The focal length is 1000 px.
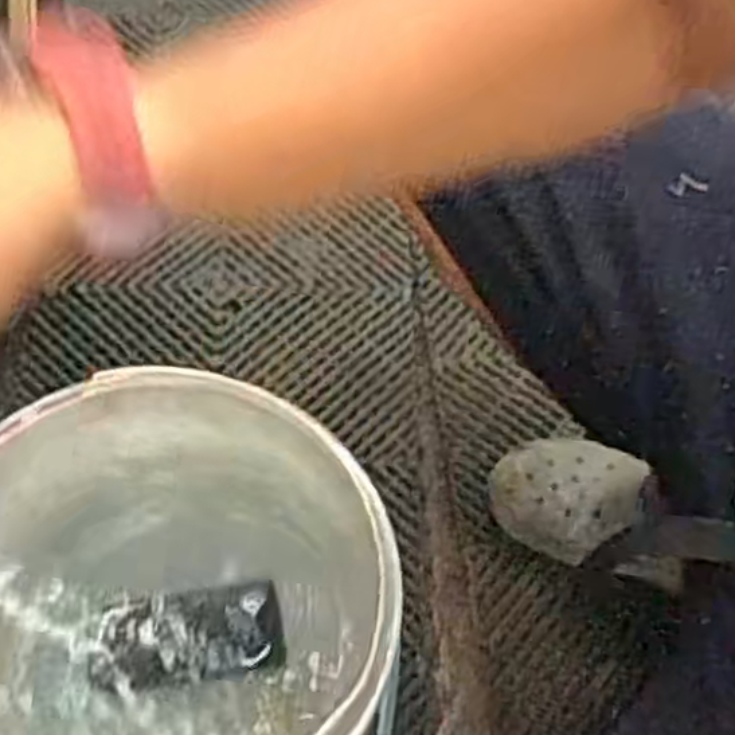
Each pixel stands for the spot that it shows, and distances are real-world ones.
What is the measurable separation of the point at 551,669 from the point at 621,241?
427 mm

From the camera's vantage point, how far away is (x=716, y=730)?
827 millimetres

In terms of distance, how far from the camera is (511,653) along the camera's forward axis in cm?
86.9

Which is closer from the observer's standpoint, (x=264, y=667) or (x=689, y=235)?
(x=689, y=235)

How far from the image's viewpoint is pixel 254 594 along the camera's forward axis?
0.743 meters

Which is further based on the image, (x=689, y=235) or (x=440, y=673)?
(x=440, y=673)

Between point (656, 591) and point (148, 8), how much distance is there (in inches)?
37.46

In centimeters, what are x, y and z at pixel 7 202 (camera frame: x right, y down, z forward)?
(-11.0, -5.0, 31.0)

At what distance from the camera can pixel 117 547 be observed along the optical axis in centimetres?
79.7

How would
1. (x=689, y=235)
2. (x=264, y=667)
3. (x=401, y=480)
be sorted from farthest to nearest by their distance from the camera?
(x=401, y=480) > (x=264, y=667) > (x=689, y=235)

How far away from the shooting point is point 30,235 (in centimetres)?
31.3

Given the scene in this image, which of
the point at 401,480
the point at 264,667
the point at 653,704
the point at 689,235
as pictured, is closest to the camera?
the point at 689,235

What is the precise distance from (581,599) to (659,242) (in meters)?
0.405

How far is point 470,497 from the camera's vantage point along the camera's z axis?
94.0 cm

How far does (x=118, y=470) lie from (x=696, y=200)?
0.429 metres

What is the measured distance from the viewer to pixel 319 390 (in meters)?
1.003

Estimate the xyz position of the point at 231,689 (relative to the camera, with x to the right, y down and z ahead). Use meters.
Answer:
(-0.100, 0.237, 0.711)

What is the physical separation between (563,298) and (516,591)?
0.366 meters

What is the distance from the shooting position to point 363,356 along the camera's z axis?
1023 mm

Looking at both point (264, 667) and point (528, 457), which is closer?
point (264, 667)

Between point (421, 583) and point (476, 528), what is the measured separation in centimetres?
7.6

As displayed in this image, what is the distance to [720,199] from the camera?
599 mm

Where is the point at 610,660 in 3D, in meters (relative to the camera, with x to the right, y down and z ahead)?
(0.214, 0.259, 0.866)
